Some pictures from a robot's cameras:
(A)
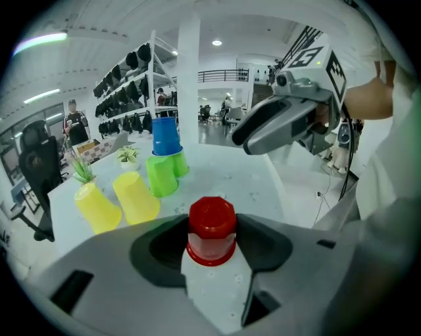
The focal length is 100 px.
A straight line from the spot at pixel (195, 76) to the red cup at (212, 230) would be 171 centimetres long.
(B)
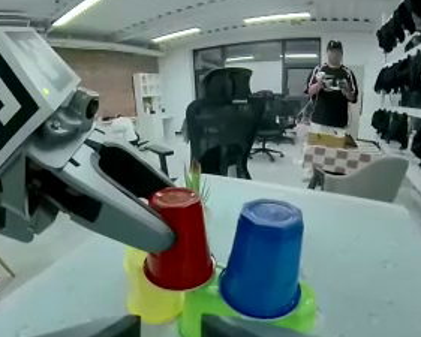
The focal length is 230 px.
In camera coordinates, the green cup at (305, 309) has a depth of 16 centimetres.
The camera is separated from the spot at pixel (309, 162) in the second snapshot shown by 185 centimetres.
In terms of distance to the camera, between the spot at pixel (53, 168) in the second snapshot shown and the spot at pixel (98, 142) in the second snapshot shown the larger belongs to the spot at pixel (98, 142) in the second snapshot shown.
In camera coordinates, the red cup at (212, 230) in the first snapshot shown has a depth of 7 centimetres.
